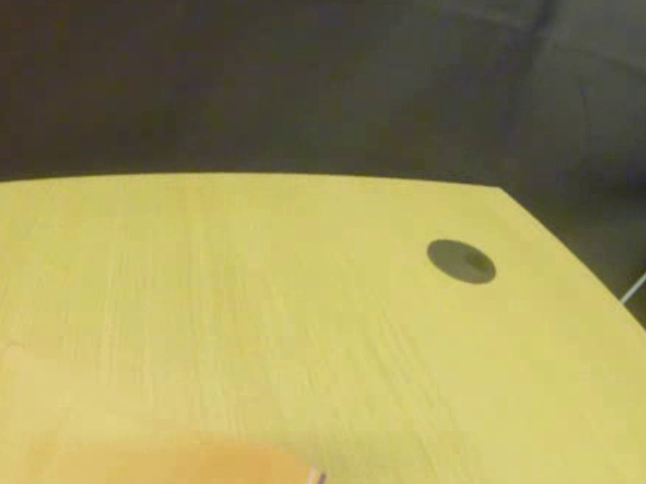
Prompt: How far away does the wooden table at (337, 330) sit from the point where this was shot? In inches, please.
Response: 9.6in

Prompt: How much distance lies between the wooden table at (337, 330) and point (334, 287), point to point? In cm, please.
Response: 4.0cm

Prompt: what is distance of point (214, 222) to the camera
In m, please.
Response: 0.323m

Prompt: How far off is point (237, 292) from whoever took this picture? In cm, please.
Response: 25.8cm

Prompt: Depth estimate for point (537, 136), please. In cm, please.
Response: 47.4cm

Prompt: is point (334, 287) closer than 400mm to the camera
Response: yep

